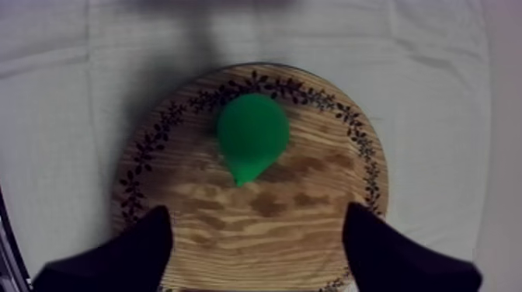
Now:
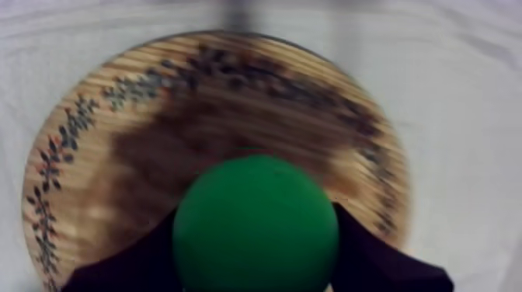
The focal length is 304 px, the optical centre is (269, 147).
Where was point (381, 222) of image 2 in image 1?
[369, 185]
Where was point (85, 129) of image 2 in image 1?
[174, 125]
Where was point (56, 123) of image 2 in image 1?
[152, 122]
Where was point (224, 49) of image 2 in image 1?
[268, 74]
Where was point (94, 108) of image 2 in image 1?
[182, 111]
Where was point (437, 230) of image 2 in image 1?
[410, 194]
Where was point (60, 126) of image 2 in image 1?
[156, 124]
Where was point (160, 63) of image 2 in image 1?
[229, 83]
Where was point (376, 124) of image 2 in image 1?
[360, 119]
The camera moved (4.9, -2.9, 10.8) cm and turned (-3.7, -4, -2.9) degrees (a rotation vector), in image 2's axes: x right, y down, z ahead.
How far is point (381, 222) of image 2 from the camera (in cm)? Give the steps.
Match in image 1: (369, 185)
Lens distortion: too large to triangulate
Estimated depth ≈ 22.0 cm
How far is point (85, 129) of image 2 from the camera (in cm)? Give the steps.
Match in image 1: (174, 125)
Lens distortion: too large to triangulate
Estimated depth ≈ 16.3 cm
